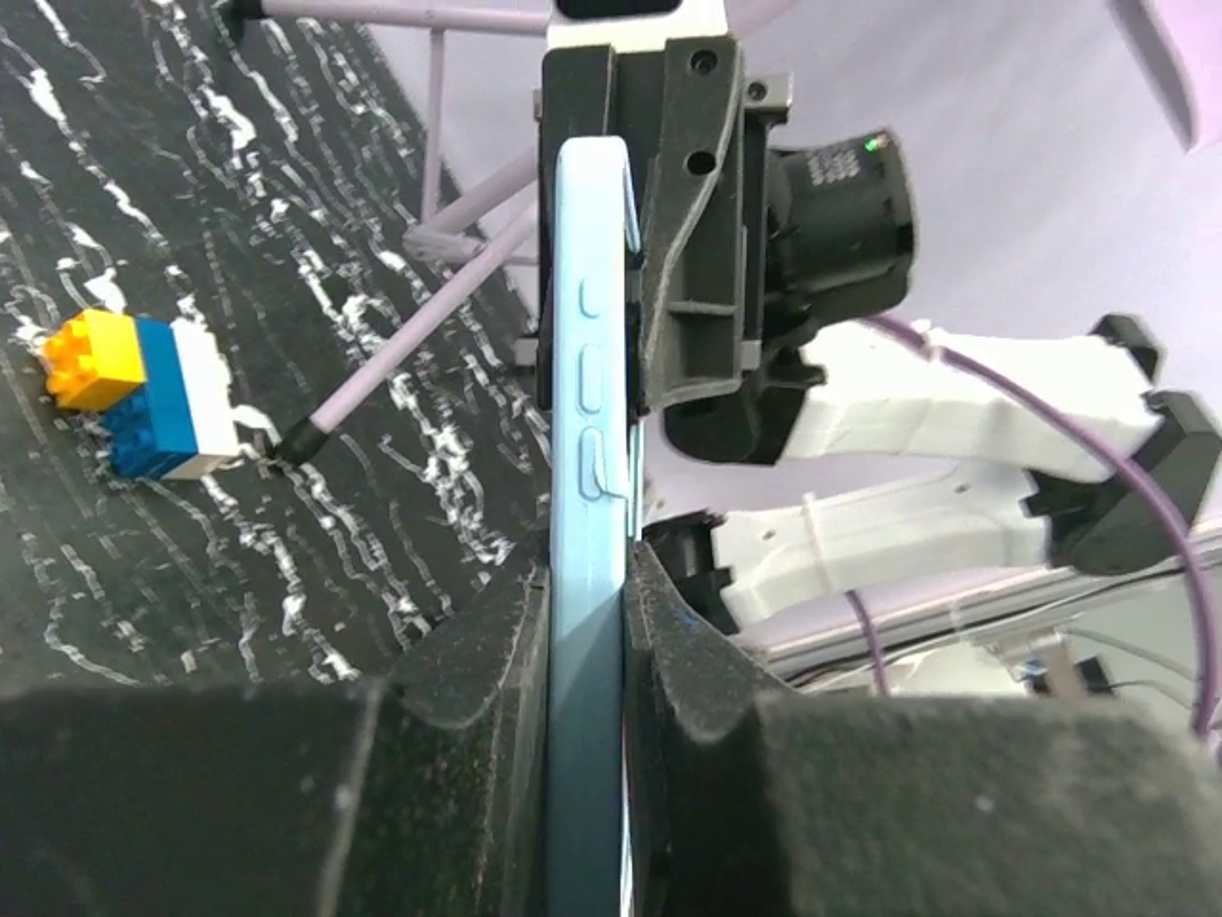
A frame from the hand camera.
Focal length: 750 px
Let me know whether the toy brick block near column 96, row 367 exceeds 2.8 centimetres in width.
A) No B) Yes
=> B
For my depth test, please say which of the toy brick block near column 96, row 367 and the blue case near column 596, row 211 is the farther object.
A) the blue case B) the toy brick block
=> B
